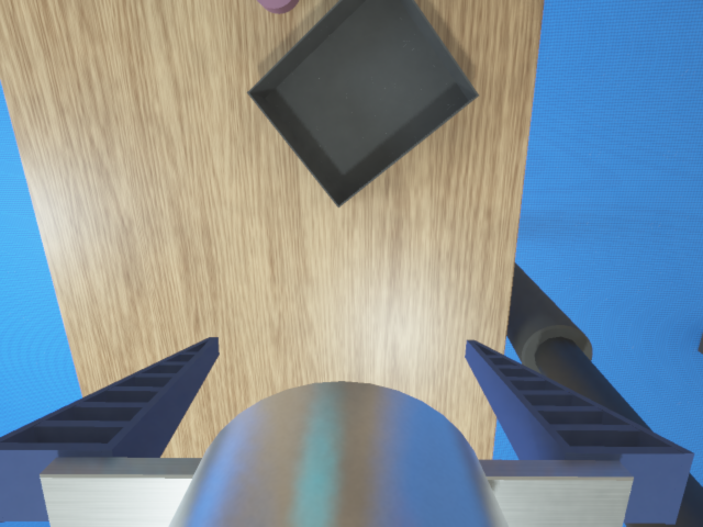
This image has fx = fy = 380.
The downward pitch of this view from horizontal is 71°.
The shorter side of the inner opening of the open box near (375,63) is 16 centimeters.
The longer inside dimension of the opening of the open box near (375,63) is 19 centimeters.
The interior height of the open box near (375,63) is 5 centimeters.
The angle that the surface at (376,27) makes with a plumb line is 90°.
